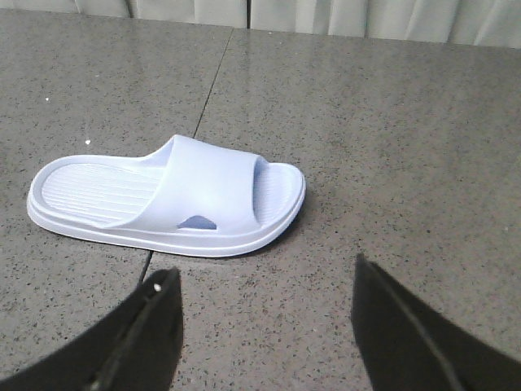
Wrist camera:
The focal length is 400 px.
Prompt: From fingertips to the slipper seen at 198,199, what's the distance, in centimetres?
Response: around 20.9 cm

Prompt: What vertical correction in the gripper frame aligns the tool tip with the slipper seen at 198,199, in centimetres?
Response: down by 5.1 cm

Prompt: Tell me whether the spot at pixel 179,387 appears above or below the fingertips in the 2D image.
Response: below

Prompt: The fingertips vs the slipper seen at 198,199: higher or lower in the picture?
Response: lower

